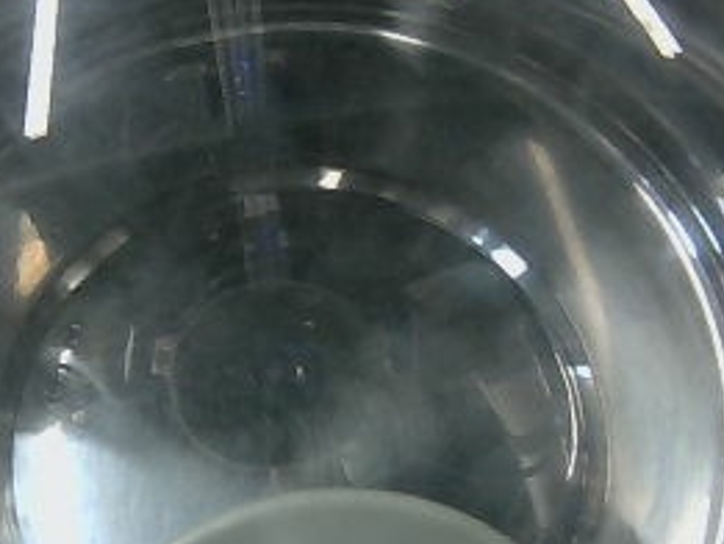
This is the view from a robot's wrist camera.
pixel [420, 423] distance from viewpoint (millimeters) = 275
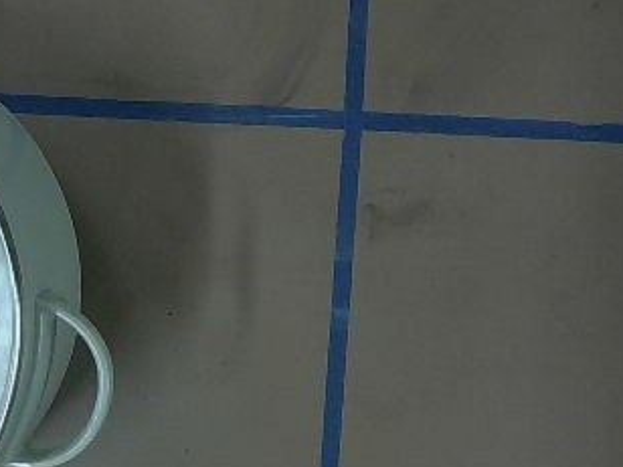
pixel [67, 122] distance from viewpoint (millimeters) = 480
